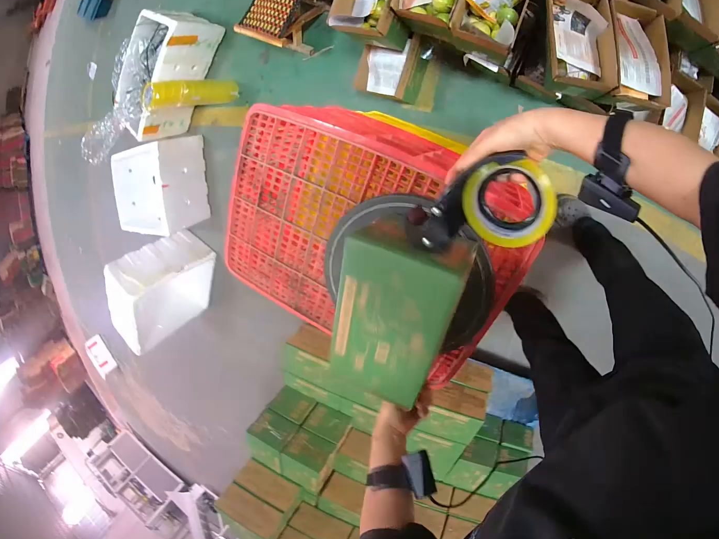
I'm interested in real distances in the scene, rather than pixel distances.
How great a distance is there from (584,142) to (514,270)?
25.7cm

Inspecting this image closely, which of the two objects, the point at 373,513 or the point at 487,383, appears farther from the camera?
the point at 487,383

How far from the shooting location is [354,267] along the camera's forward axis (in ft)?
1.248

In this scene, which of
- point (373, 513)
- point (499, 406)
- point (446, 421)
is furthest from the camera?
point (499, 406)

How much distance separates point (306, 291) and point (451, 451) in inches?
29.97

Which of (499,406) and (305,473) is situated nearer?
(305,473)

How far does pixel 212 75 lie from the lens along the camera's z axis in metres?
1.207

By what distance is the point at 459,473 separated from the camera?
0.979 metres

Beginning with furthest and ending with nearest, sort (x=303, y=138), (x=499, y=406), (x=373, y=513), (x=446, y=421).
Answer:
(x=499, y=406) > (x=446, y=421) > (x=303, y=138) > (x=373, y=513)

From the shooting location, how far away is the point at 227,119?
4.191 feet

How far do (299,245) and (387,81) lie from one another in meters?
0.622

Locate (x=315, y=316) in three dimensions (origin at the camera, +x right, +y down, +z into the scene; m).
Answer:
(-0.094, 0.100, 0.669)

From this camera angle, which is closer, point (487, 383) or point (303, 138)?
point (303, 138)

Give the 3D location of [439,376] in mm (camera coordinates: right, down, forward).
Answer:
(153, 208, 586)

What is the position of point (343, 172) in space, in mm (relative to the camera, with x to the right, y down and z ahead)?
(-29, -161, 514)

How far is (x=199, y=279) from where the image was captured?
1581 millimetres

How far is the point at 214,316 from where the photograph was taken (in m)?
1.898

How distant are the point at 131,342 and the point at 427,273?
1.693m

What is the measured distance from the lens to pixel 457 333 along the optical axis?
0.516m

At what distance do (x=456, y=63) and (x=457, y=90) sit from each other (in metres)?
0.113

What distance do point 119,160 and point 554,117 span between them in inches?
87.99

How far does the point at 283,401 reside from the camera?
108.6cm

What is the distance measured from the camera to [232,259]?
27.88 inches
